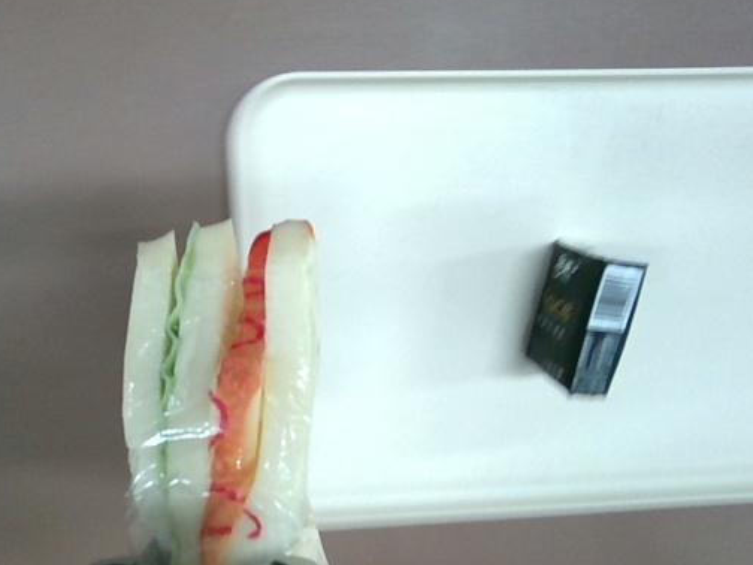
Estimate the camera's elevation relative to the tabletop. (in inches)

About 12.7 inches.

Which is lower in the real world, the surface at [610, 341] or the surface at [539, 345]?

The surface at [539, 345].

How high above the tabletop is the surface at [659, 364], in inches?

About 0.0 inches.

